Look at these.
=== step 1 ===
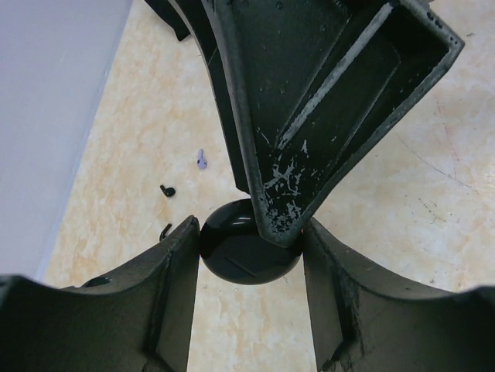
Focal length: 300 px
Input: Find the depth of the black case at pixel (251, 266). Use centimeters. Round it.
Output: The black case at pixel (251, 266) appears at a camera distance of 13 cm.
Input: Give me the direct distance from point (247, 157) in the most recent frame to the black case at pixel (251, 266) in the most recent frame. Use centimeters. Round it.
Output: distance from point (247, 157) in the most recent frame to the black case at pixel (251, 266) in the most recent frame is roughly 6 cm
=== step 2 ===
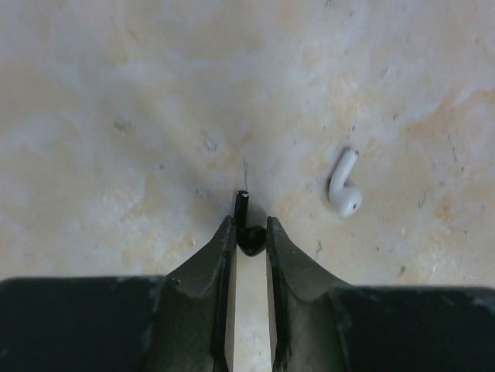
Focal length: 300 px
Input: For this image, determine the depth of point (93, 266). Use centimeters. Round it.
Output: Looking through the camera, point (93, 266) is about 15 cm away.
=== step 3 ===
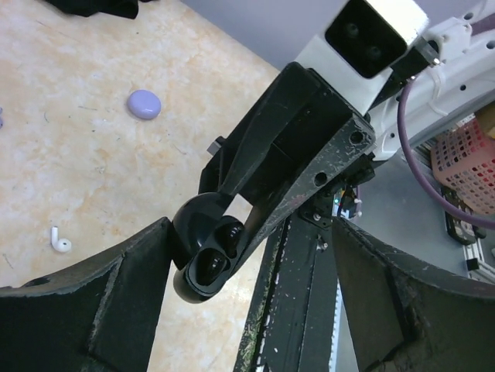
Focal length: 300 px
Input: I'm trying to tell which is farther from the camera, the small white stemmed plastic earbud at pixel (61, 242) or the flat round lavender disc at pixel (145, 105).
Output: Given the small white stemmed plastic earbud at pixel (61, 242) and the flat round lavender disc at pixel (145, 105), the farther one from the lens is the flat round lavender disc.
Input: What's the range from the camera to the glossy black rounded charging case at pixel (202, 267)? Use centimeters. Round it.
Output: The distance between the lens and the glossy black rounded charging case at pixel (202, 267) is 14 cm.
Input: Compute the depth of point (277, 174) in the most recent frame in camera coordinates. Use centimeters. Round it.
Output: Point (277, 174) in the most recent frame lies at roughly 21 cm from the camera.
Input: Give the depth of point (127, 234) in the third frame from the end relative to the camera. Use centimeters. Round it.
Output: The z-distance from the camera to point (127, 234) in the third frame from the end is 49 cm.
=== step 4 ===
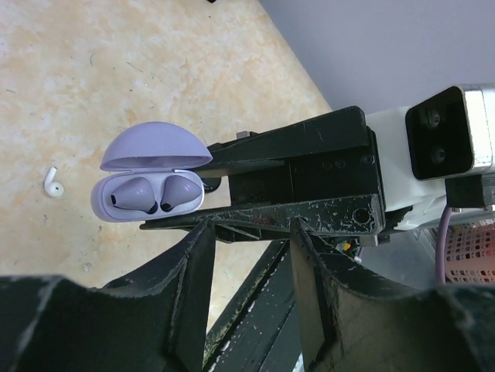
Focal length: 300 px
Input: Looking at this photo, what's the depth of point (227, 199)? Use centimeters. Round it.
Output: Seen from the camera, point (227, 199) lies at a depth of 46 cm.
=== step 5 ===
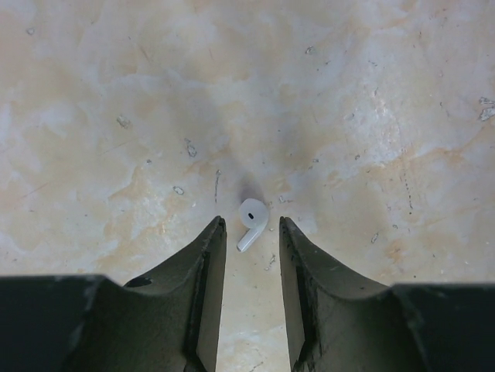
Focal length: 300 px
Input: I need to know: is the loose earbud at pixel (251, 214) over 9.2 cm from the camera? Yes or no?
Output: Yes
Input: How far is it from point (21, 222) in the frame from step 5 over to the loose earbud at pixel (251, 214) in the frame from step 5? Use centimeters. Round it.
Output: The loose earbud at pixel (251, 214) in the frame from step 5 lies at a distance from point (21, 222) in the frame from step 5 of about 14 cm.
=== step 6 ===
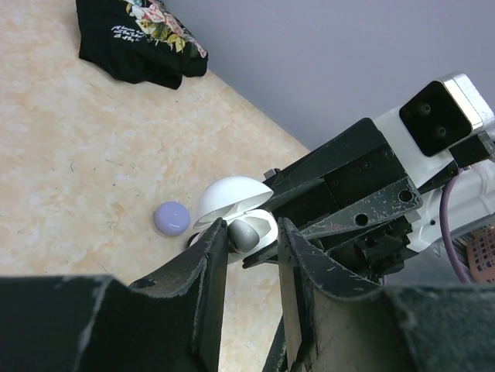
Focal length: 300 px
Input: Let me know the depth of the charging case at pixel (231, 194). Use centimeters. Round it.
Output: The depth of the charging case at pixel (231, 194) is 15 cm.
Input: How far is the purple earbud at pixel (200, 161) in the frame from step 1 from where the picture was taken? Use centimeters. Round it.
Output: Relative to the camera, the purple earbud at pixel (200, 161) in the frame from step 1 sits at a depth of 44 cm.
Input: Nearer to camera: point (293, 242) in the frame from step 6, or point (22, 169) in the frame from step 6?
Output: When point (293, 242) in the frame from step 6 and point (22, 169) in the frame from step 6 are compared by distance to the camera, the closer is point (293, 242) in the frame from step 6.
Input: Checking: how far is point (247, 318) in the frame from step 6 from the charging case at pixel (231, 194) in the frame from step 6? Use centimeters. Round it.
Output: Measured in 3D, the distance from point (247, 318) in the frame from step 6 to the charging case at pixel (231, 194) in the frame from step 6 is 31 cm.
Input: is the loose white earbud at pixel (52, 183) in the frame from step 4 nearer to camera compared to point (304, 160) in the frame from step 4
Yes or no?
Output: No
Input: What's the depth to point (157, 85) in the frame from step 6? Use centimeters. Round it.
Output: Point (157, 85) in the frame from step 6 sits 59 cm from the camera.
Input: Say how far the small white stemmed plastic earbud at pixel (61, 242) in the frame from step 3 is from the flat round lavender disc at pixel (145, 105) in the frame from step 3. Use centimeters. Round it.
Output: The small white stemmed plastic earbud at pixel (61, 242) in the frame from step 3 and the flat round lavender disc at pixel (145, 105) in the frame from step 3 are 23 cm apart.
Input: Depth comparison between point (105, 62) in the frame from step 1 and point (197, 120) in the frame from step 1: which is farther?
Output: Of point (105, 62) in the frame from step 1 and point (197, 120) in the frame from step 1, the one sitting further away is point (105, 62) in the frame from step 1.
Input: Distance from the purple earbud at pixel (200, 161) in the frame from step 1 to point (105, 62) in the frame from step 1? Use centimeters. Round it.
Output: The segment joining point (105, 62) in the frame from step 1 and the purple earbud at pixel (200, 161) in the frame from step 1 has a length of 37 cm.
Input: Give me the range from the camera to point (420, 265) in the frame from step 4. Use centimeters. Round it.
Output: Measured from the camera, point (420, 265) in the frame from step 4 is 76 cm away.
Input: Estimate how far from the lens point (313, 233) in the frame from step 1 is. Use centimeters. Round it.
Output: The image puts point (313, 233) in the frame from step 1 at a depth of 12 cm.
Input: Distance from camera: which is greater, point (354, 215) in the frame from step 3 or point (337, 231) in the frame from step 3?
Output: From the camera's viewpoint, the farther of point (354, 215) in the frame from step 3 and point (337, 231) in the frame from step 3 is point (354, 215) in the frame from step 3.
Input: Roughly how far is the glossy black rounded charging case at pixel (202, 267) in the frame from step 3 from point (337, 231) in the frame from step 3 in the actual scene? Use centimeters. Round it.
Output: The real-world distance between the glossy black rounded charging case at pixel (202, 267) in the frame from step 3 and point (337, 231) in the frame from step 3 is approximately 6 cm.
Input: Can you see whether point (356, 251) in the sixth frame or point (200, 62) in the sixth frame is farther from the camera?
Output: Between point (356, 251) in the sixth frame and point (200, 62) in the sixth frame, the one lying at greater depth is point (200, 62) in the sixth frame.
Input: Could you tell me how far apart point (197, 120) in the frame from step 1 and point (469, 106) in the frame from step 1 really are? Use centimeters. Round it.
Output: The actual distance between point (197, 120) in the frame from step 1 and point (469, 106) in the frame from step 1 is close to 35 cm.
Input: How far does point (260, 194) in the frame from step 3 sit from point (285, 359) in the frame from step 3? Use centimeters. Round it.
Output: The real-world distance between point (285, 359) in the frame from step 3 and point (260, 194) in the frame from step 3 is approximately 30 cm.
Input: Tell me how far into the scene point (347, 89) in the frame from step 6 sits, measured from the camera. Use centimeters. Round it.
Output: From the lens, point (347, 89) in the frame from step 6 is about 66 cm away.
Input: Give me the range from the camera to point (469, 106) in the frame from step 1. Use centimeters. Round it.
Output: Measured from the camera, point (469, 106) in the frame from step 1 is 31 cm away.
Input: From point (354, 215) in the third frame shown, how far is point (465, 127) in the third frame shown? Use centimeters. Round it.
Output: Straight-line distance, point (354, 215) in the third frame shown to point (465, 127) in the third frame shown: 49 cm.
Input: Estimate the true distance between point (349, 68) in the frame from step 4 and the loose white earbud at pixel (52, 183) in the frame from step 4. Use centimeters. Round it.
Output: A straight line from point (349, 68) in the frame from step 4 to the loose white earbud at pixel (52, 183) in the frame from step 4 would be 62 cm long.
